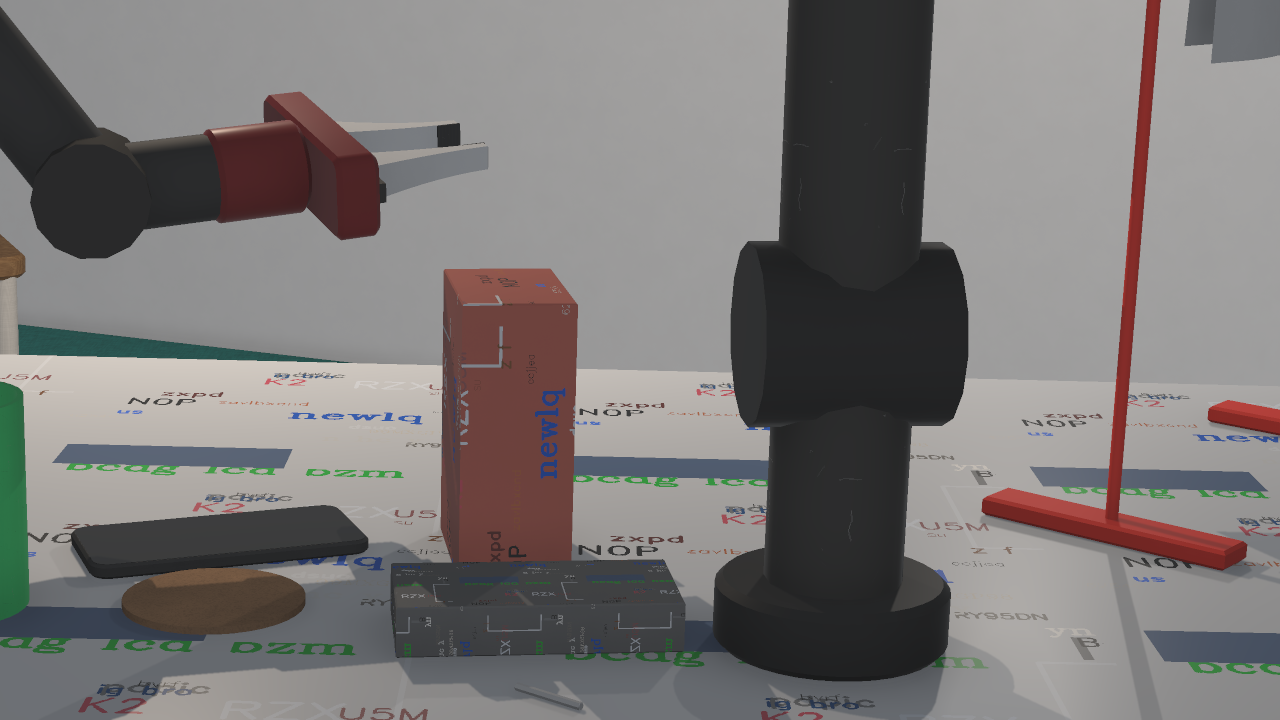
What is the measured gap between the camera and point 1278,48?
1425mm

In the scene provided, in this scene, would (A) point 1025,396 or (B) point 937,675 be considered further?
(A) point 1025,396

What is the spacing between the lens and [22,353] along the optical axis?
14.515 ft

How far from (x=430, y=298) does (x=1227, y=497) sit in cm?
299.6

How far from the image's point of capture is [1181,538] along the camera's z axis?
1.33m

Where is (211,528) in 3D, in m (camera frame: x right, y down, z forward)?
(-0.245, 0.096, 1.308)

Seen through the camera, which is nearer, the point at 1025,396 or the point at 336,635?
the point at 336,635

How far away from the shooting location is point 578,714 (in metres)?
1.07

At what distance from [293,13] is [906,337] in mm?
3377

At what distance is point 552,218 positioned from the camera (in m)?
4.24

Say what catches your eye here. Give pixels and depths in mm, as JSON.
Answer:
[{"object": "phone", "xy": [217, 541], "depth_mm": 1285}]

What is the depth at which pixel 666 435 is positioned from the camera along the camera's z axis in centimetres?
157.1

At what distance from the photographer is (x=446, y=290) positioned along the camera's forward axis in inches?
51.07

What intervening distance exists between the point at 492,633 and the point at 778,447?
0.17 meters

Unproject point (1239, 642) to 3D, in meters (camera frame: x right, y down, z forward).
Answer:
(0.314, 0.148, 1.199)

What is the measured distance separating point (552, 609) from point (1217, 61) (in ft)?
1.77

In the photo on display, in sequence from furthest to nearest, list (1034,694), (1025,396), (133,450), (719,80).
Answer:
(719,80), (1025,396), (133,450), (1034,694)

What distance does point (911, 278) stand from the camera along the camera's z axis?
1110mm
